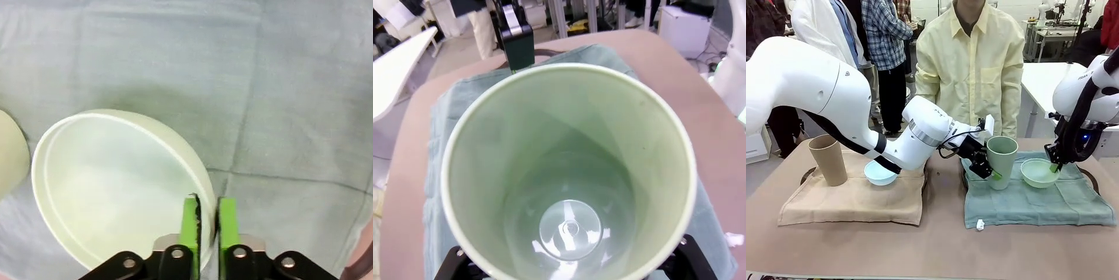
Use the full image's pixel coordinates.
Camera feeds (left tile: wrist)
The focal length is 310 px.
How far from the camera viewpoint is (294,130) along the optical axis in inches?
7.10

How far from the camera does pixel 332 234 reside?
19.7 centimetres

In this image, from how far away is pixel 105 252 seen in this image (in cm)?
18.6

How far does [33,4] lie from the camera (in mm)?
185

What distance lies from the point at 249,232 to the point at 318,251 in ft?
0.180

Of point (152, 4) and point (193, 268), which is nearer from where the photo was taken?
point (193, 268)

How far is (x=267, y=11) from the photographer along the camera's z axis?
159 millimetres

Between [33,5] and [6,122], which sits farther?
[6,122]

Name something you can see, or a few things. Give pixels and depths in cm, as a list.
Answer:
- bowl (112, 184): 18.1 cm

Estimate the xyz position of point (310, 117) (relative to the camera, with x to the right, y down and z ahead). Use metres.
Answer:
(0.073, -0.013, 0.176)

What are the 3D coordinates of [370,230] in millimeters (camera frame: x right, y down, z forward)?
(125, 63, 182)

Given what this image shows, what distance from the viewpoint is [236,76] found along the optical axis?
17.8 centimetres

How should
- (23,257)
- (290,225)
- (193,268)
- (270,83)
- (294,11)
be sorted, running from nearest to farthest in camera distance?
(193,268)
(294,11)
(270,83)
(290,225)
(23,257)

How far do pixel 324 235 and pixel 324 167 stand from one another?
55 millimetres

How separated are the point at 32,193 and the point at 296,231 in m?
0.215

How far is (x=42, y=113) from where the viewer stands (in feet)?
0.695

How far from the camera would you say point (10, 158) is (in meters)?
0.204
